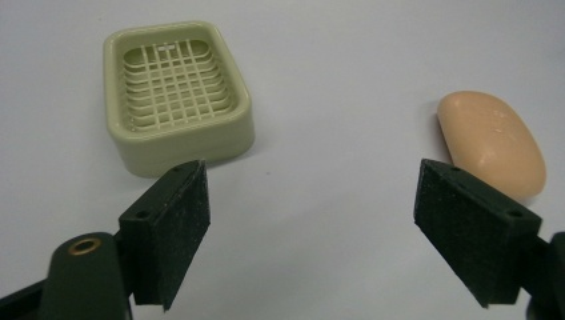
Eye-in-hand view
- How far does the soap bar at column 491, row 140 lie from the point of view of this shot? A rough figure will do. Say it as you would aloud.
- eighteen centimetres
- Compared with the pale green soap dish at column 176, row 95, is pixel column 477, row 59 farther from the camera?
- yes
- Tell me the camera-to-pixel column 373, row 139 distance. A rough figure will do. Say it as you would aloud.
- twenty-one centimetres
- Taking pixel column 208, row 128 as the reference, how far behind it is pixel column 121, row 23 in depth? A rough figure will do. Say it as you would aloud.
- twelve centimetres
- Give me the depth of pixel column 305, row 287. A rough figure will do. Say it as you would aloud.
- fifteen centimetres
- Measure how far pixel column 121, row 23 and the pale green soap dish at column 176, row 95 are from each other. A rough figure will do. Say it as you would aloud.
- fifteen centimetres
